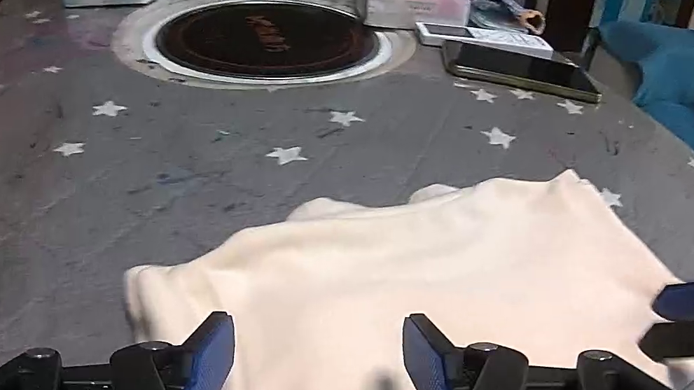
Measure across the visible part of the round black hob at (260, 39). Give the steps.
Actual size: about 23.0 cm
Edge pixels: (156, 39), (376, 39)
Apparent size = 376 - 156 = 220 px
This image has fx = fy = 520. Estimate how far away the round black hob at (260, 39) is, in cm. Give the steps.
Distance from the camera = focal length * actual size / apparent size = 520 * 23.0 / 220 = 54.4 cm
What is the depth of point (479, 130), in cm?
38.5
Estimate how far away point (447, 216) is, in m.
0.261
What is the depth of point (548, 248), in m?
0.252
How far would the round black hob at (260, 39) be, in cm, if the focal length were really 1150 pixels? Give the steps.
Distance from the camera = focal length * actual size / apparent size = 1150 * 23.0 / 220 = 120.2 cm
